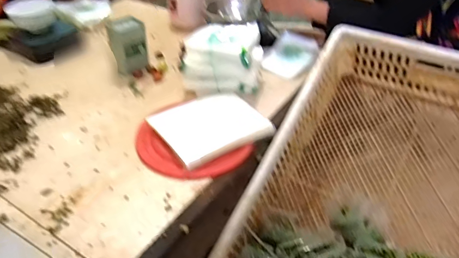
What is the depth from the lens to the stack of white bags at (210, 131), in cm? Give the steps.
Edge pixels: (145, 118), (275, 131)
Real size parallel to the image plane ≈ 26.1 cm
Apparent size = √((275 - 145)² + (131 - 118)²) = 131 px
Focal length ≈ 370 px
Depth = focal length · real size / apparent size = 370 · 26.1 / 131 = 73.7 cm
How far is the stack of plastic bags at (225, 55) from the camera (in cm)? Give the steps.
Edge pixels: (180, 66), (259, 66)
Real size parallel to the image plane ≈ 18.2 cm
Apparent size = 259 - 180 = 79 px
Depth = focal length · real size / apparent size = 370 · 18.2 / 79 = 85.2 cm
